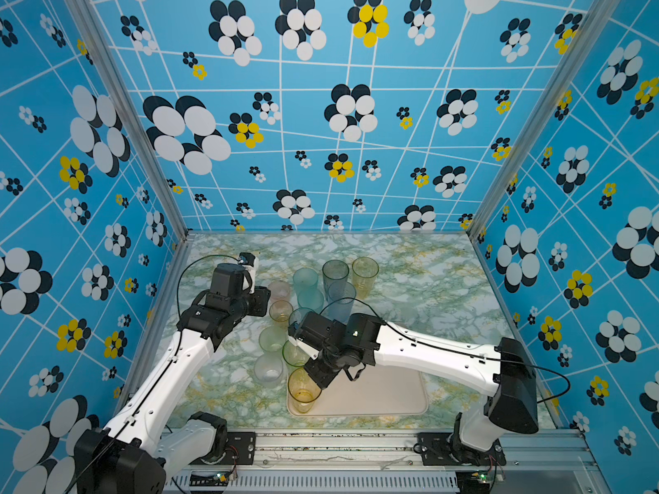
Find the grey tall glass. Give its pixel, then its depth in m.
(334, 271), 0.980 m
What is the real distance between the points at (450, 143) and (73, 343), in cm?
118.8
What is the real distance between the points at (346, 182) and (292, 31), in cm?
48.2
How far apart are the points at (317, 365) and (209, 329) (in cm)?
25.4
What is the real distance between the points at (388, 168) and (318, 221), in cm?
34.2
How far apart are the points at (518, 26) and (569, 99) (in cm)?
23.8
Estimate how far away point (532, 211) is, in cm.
96.1
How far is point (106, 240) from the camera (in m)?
0.815
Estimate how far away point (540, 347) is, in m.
0.908
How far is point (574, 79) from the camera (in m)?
0.791
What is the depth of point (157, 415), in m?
0.425
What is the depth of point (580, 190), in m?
0.780
